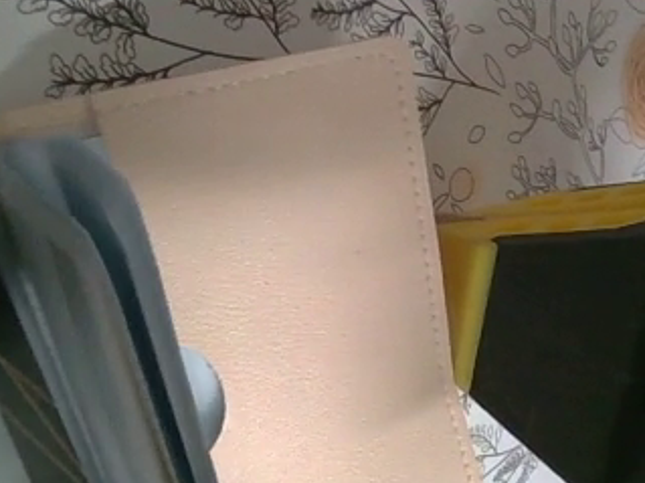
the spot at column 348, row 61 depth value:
14.5 centimetres
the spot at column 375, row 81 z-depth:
14.8 centimetres
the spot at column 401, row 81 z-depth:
15.0 centimetres
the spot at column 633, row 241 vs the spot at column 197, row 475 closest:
The spot at column 197, row 475
